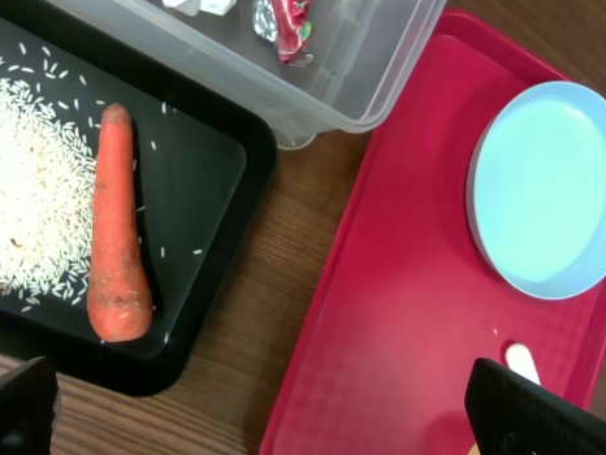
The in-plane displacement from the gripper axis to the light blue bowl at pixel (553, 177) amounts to 258 mm right and 50 mm down.
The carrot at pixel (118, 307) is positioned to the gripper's left.
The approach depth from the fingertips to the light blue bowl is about 290 mm.
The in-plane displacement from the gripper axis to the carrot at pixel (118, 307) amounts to 85 mm left and 76 mm down.
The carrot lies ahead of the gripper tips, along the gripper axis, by 130 mm.
